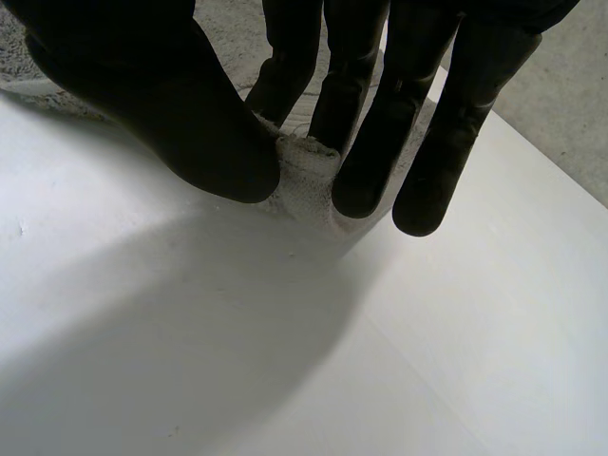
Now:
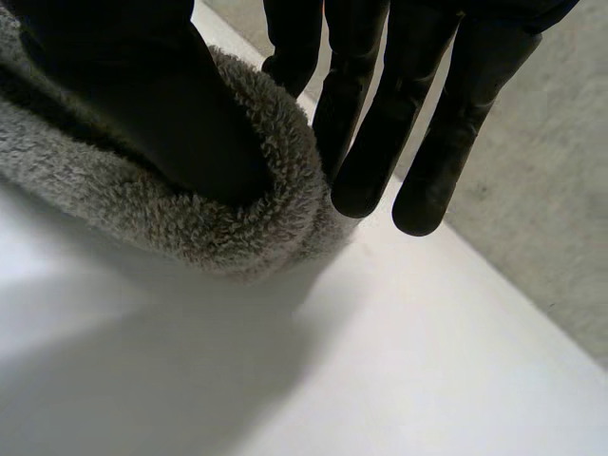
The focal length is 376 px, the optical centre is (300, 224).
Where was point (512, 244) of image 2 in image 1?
[526, 96]
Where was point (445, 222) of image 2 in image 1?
hidden
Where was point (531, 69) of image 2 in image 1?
out of view
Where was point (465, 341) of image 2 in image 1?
hidden
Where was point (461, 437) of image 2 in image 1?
hidden
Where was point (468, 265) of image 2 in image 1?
hidden
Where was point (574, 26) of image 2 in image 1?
out of view
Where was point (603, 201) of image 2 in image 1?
out of view
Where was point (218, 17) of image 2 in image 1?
out of view
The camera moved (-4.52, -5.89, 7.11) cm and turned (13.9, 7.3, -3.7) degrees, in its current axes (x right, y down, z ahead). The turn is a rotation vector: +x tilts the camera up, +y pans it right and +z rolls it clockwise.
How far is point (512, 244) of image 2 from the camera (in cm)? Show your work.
Match in image 1: (526, 96)
Lens distortion: small
Corrected for the turn = (526, 96) rotated by (-13.9, -7.3, 3.7) degrees = (461, 208)
Parallax in x = 461 - 512 = -51 px
Pixels from centre = 461 - 300 = 161 px
Depth = (focal length * move right - pixels from centre * move ahead) / parallax = (376 * (-4.52) - 161 * 7.11) / (-51) = (-1699.52 - 1144.71) / (-51) = -2844.23 / (-51) = 55.8 cm
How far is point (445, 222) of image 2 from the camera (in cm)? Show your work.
Match in image 1: hidden, so can't triangulate
Depth by eye ≈ 59.5 cm
